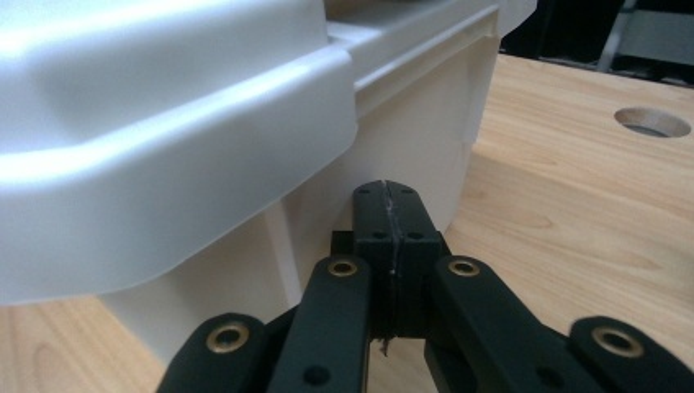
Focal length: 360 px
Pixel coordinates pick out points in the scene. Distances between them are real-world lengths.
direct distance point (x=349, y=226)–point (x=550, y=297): 0.12 meters.
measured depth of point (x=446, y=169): 0.18 meters.
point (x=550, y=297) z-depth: 0.17 meters.
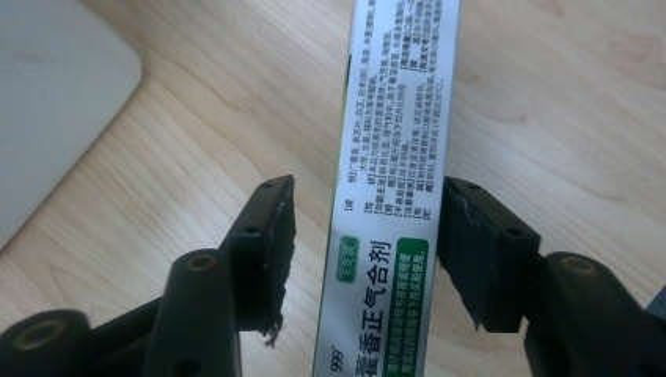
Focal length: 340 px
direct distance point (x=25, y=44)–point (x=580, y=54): 0.25 meters.
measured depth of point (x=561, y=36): 0.18 meters.
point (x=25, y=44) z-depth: 0.12 meters.
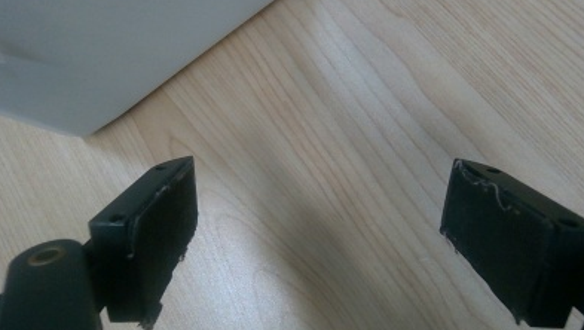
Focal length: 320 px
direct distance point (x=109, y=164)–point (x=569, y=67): 0.22 meters.
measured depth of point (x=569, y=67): 0.15 meters.
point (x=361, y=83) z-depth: 0.16 meters.
